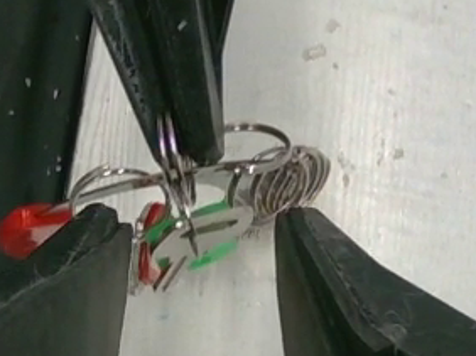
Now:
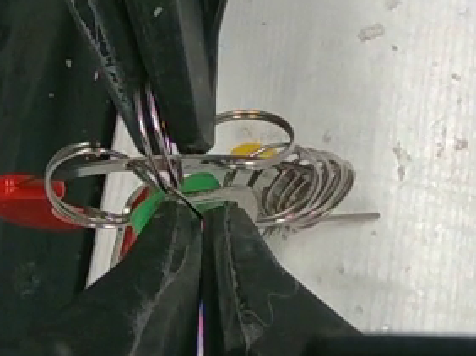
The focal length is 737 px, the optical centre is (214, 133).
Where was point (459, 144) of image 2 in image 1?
[397, 153]
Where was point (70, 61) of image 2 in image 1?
[29, 80]
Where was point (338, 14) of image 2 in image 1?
[284, 36]
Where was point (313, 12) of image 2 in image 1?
[260, 34]
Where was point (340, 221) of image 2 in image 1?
hidden
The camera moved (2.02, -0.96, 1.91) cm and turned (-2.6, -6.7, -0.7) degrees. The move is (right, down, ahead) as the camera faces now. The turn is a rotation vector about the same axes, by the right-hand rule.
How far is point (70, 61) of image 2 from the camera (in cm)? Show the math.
In image 1: (29, 80)
Lens distortion: small
Corrected for the turn = (29, 80) rotated by (2.6, 6.7, 0.7) degrees = (119, 46)
Parallax in x = 119 - 70 = 49 px
Pixels from centre = 119 - 214 = -95 px
Depth = (focal length * move right - pixels from centre * move ahead) / parallax = (737 * 2.02 - (-95) * 1.91) / 49 = (1488.74 - (-181.45)) / 49 = 1670.19 / 49 = 34.1 cm
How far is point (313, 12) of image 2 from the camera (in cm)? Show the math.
In image 1: (260, 34)
Lens distortion: small
Corrected for the turn = (260, 34) rotated by (2.6, 6.7, 0.7) degrees = (350, -1)
Parallax in x = 350 - 313 = 37 px
Pixels from centre = 350 - 214 = 136 px
Depth = (focal length * move right - pixels from centre * move ahead) / parallax = (737 * 2.02 - 136 * 1.91) / 37 = (1488.74 - 259.76) / 37 = 1228.98 / 37 = 33.2 cm
